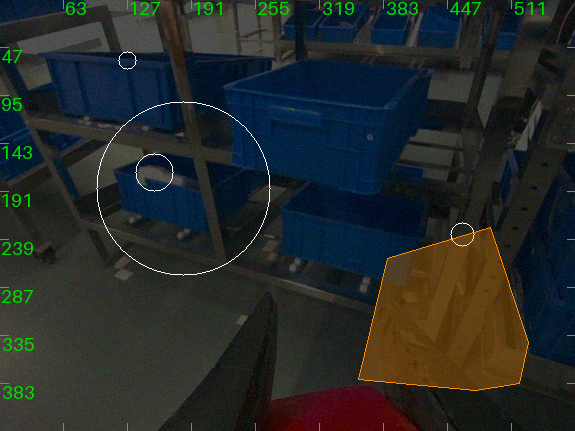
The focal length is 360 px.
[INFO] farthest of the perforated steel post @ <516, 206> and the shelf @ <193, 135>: the shelf
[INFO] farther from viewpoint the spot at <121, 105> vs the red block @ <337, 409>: the spot at <121, 105>
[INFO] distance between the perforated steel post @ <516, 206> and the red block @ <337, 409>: 31 in
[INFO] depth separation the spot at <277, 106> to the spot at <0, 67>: 15 in
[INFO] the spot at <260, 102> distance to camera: 26 in
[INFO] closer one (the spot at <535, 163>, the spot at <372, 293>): the spot at <535, 163>
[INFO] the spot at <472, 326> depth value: 37 in
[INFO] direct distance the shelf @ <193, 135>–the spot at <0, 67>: 25 in
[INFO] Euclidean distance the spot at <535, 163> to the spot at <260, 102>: 21 in
